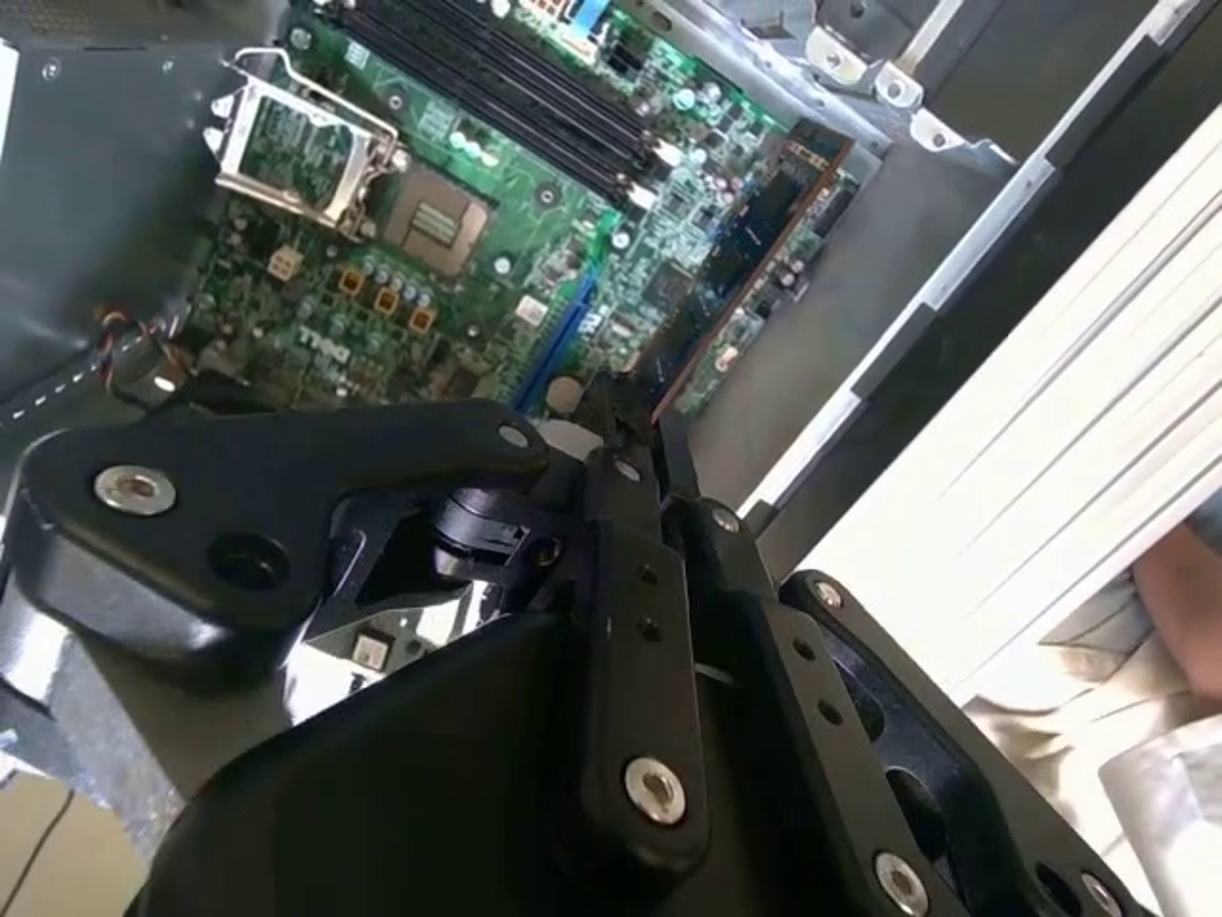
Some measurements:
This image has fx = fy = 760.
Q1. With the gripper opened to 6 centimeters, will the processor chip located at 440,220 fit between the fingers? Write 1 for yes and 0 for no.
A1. 1

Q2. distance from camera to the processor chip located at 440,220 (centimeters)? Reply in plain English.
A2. Maybe 34.7 centimeters.

